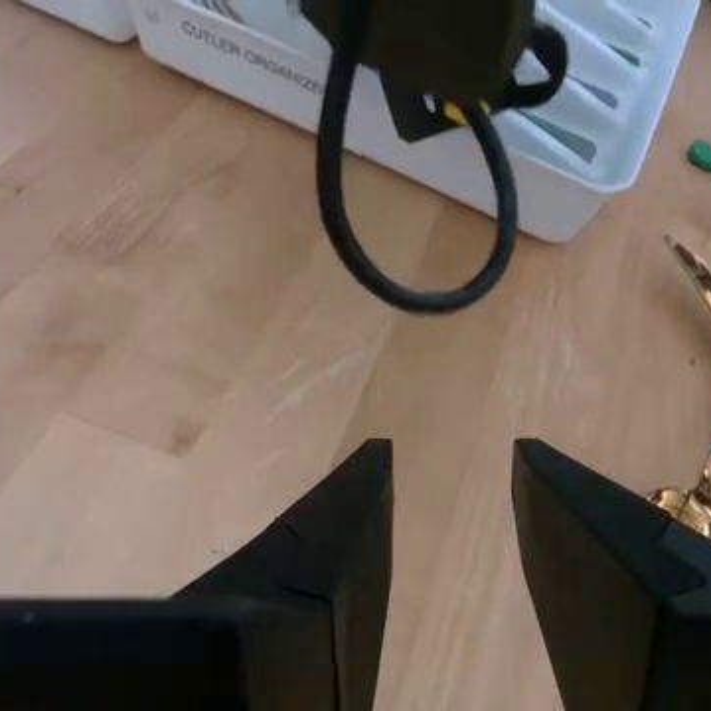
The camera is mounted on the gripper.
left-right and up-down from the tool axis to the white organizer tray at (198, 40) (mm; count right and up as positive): [-111, 98]
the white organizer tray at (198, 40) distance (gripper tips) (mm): 297
